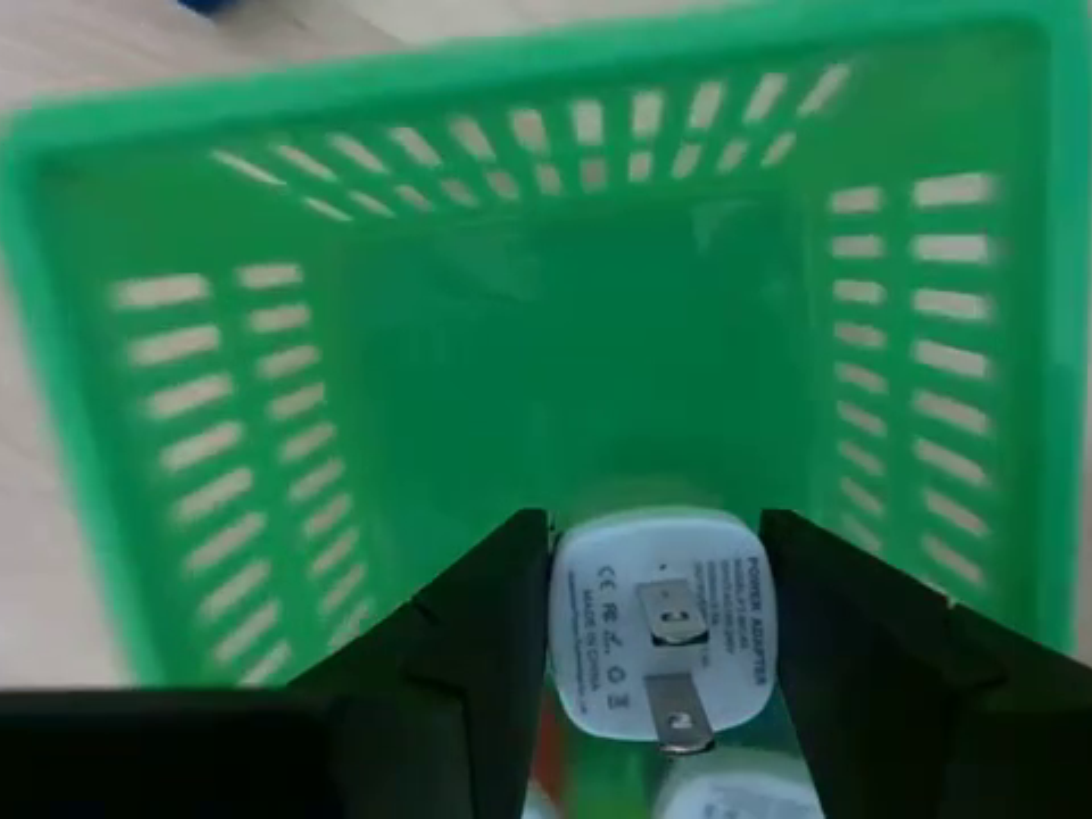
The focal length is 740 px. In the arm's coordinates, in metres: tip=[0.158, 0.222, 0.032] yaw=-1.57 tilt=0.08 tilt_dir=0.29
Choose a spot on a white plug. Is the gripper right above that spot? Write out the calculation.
White plug: pixel (660, 599)
Going straight down, the gripper lands at: (654, 538)
Error right in the image ≈ -0.001 m
Error up in the image ≈ 0.001 m
Image right, in the arm's axes = (cos(yaw), sin(yaw)) = (cos(-1.57), sin(-1.57)) = (0.001, -1.000)
Image up, in the arm's axes = (-sin(yaw), cos(yaw)) = (1.000, 0.001)
Move = error right * image right + error up * image up = -0.001 * (0.001, -1.000) + 0.001 * (1.000, 0.001) = (0.001, 0.001) m
New position = tip + move = (0.158, 0.222) + (0.001, 0.001) = (0.159, 0.223) m
Length of the move = sqrt(0.001^2 + 0.001^2) = 0.001 m
Lined up (within 0.02 m)? 0.001 < 0.02, so yes
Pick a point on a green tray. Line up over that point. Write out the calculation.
Green tray: pixel (585, 271)
Going straight down, the gripper lands at: (654, 538)
Error right in the image ≈ -0.012 m
Error up in the image ≈ 0.035 m
Image right, in the arm's axes = (cos(yaw), sin(yaw)) = (cos(-1.57), sin(-1.57)) = (0.001, -1.000)
Image up, in the arm's axes = (-sin(yaw), cos(yaw)) = (1.000, 0.001)
Move = error right * image right + error up * image up = -0.012 * (0.001, -1.000) + 0.035 * (1.000, 0.001) = (0.035, 0.012) m
New position = tip + move = (0.158, 0.222) + (0.035, 0.012) = (0.193, 0.234) m
Length of the move = sqrt(0.035^2 + 0.012^2) = 0.037 m
Lined up before the move (within 0.02 m)? 0.037 >= 0.02, so no
